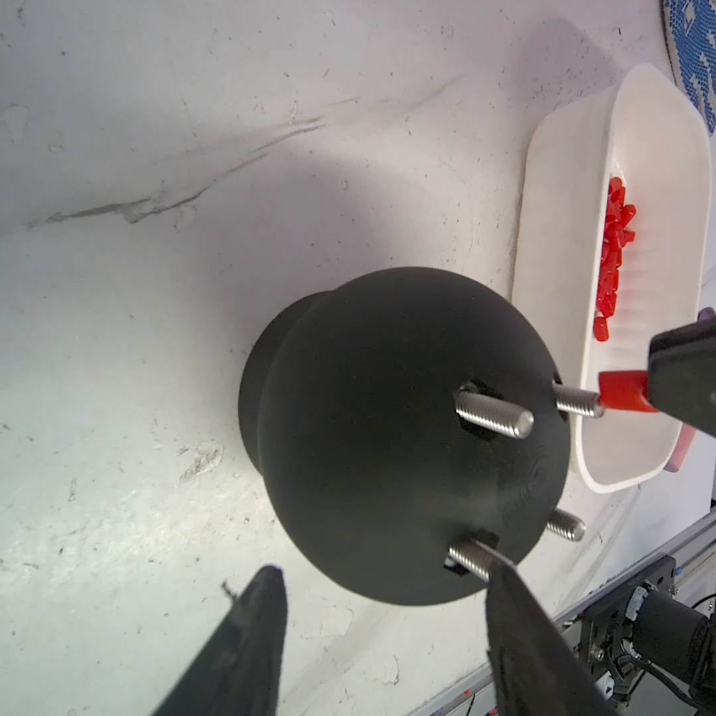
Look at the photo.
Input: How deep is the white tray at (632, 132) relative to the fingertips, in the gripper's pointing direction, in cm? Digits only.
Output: 30.2
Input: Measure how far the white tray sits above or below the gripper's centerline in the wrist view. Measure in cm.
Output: up: 6.6
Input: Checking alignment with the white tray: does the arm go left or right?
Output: right
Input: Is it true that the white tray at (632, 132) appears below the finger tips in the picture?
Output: no
